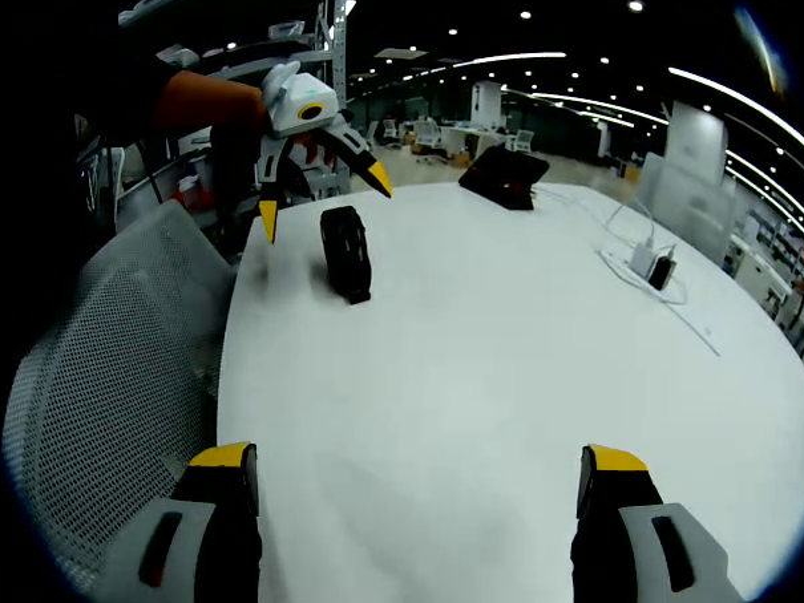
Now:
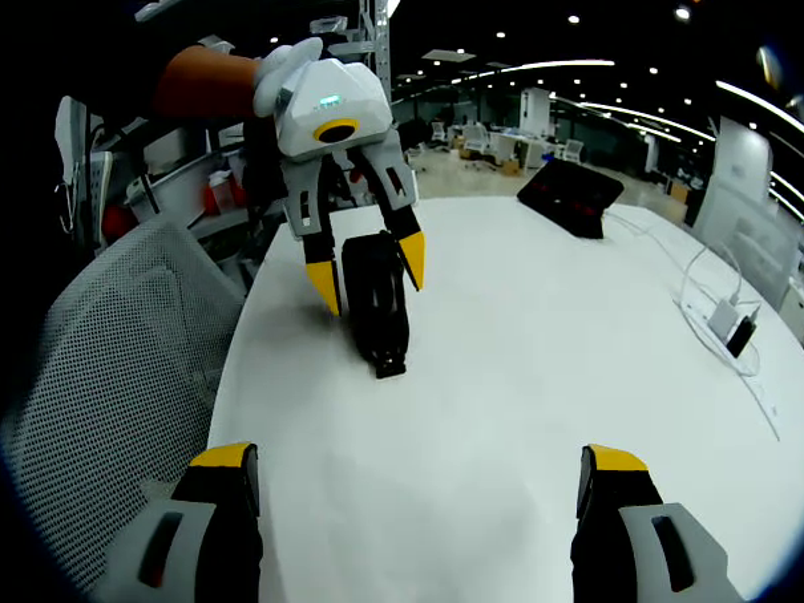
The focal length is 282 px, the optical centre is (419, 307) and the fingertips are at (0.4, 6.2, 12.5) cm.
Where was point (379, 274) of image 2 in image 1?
[350, 228]
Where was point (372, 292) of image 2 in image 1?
[345, 242]
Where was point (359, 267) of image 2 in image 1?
[334, 227]
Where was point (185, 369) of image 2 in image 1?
[185, 359]
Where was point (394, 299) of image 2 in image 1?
[360, 249]
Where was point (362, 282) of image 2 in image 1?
[337, 238]
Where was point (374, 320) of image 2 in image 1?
[348, 268]
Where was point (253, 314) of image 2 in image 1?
[240, 306]
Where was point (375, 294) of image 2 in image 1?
[347, 242]
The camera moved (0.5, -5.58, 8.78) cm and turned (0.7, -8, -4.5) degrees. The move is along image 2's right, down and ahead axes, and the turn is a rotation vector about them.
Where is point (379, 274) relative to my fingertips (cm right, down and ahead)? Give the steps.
In image 1: (350, 228)
Lens distortion: too large to triangulate
Depth by eye ≈ 20.2 cm
Right of the camera = (x - centre x) × depth / focal length = (379 - 419) × 20.2 / 282 = -2.9 cm
Down from the camera = (y - centre y) × depth / focal length = (274 - 307) × 20.2 / 282 = -2.4 cm
Offset = (right, down, depth) - fingertips = (-2.9, -2.4, 20.2) - (0.4, 6.2, 12.5) = (-3.3, -8.6, 7.7) cm
Would the fingertips close on that exact spot? no
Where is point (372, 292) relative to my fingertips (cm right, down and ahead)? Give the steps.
In image 1: (345, 242)
Lens distortion: small
Without the rotation = (345, 242) rotated by (-0.7, 8, 4.5) degrees = (391, 243)
Disparity in y = 243 - 292 = -49 px
Pixels from centre = 243 - 307 = -64 px
Depth = (focal length × move down - pixels from centre × move ahead) / disparity = (282 × (-5.58) - (-64) × 8.78) / (-49) = (-1573.56 - (-561.92)) / (-49) = -1011.64 / (-49) = 20.6 cm
Right of the camera = (x - centre x) × depth / focal length = (372 - 419) × 20.6 / 282 = -3.4 cm
Down from the camera = (y - centre y) × depth / focal length = (292 - 307) × 20.6 / 282 = -1.1 cm
Offset = (right, down, depth) - fingertips = (-3.4, -1.1, 20.6) - (0.4, 6.2, 12.5) = (-3.8, -7.3, 8.1) cm
Would the fingertips close on that exact spot? no
